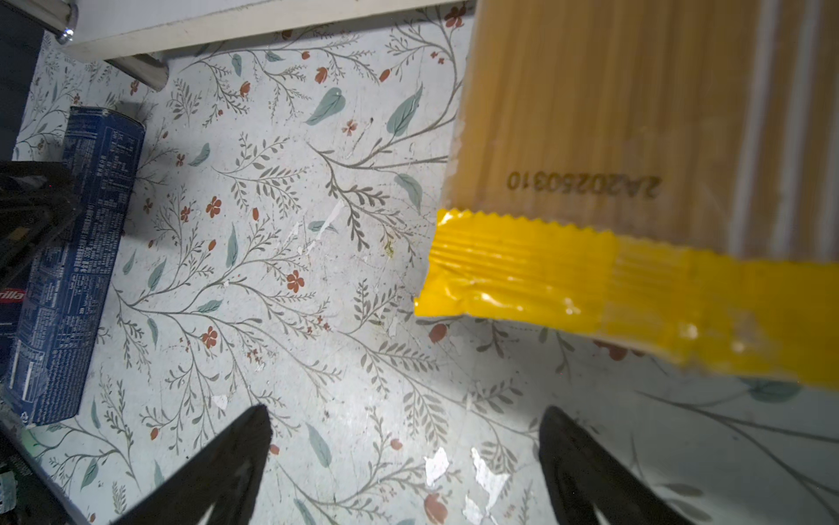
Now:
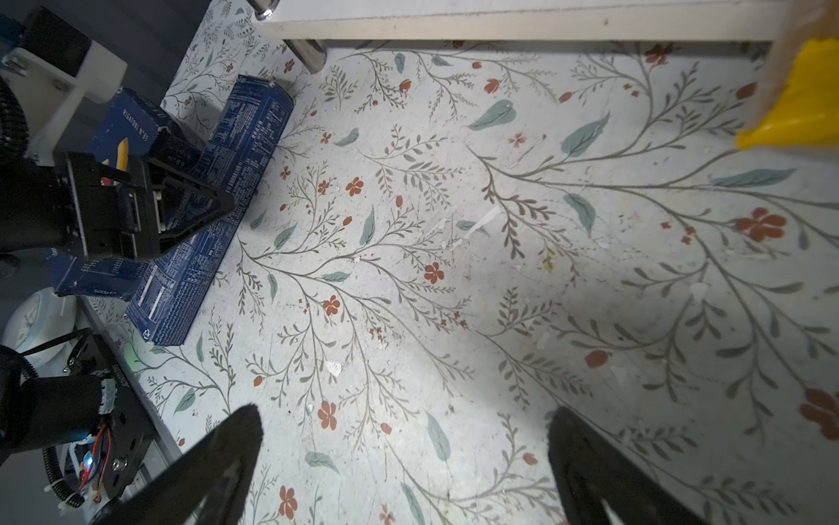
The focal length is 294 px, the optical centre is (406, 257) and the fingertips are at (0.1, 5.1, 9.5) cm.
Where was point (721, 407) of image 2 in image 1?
[536, 353]
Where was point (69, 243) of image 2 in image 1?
out of view
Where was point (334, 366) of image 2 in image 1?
[221, 399]
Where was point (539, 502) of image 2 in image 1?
[408, 483]
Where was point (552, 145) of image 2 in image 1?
[379, 127]
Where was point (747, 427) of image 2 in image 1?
[557, 365]
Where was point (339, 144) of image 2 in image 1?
[194, 164]
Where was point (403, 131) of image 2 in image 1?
[249, 138]
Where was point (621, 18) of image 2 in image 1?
out of view
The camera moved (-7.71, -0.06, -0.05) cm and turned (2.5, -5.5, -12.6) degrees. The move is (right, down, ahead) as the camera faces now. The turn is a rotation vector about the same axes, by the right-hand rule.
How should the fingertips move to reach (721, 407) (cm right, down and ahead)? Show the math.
Same point in image 1: (536, 353)
Lens distortion: small
Without the rotation = (536, 353) rotated by (-2.5, 5.5, 12.6) degrees = (546, 403)
Disparity in x = 546 − 721 = -175 px
Pixels from centre = 546 − 406 = 140 px
Depth = (focal length × move right − pixels from centre × move ahead) ÷ disparity = (294 × (-7.71) − 140 × (-0.05)) ÷ (-175) = (-2266.74 − (-7)) ÷ (-175) = -2259.74 ÷ (-175) = 12.9 cm
Right of the camera ≈ 13.9 cm
Down from the camera ≈ 6.1 cm
From the fingertips = (right, down, depth) − fingertips = (13.9, 6.1, 12.9) − (0.1, 5.1, 9.5) = (13.8, 1.0, 3.4) cm
Would the fingertips close on that exact spot? no
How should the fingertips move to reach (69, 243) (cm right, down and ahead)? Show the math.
Same point in image 1: out of view, so can't triangulate
Depth by eye ≈ 19.0 cm
Right of the camera = (x − centre x) × depth ÷ focal length = (69 − 406) × 19.0 ÷ 294 = -21.8 cm
Down from the camera = (y − centre y) × depth ÷ focal length = (243 − 257) × 19.0 ÷ 294 = -0.9 cm
From the fingertips = (right, down, depth) − fingertips = (-21.8, -0.9, 19.0) − (0.1, 5.1, 9.5) = (-21.9, -6.0, 9.5) cm
Would the fingertips close on that exact spot? no
